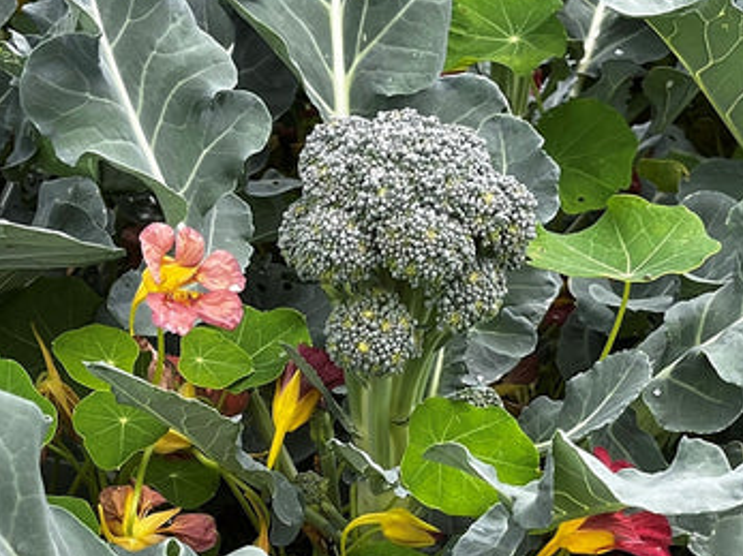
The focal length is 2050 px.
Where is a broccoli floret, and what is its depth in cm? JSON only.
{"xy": [403, 232], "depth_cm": 78.0}
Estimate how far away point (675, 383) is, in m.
0.853
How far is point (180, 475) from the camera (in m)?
0.842
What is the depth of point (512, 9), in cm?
94.8
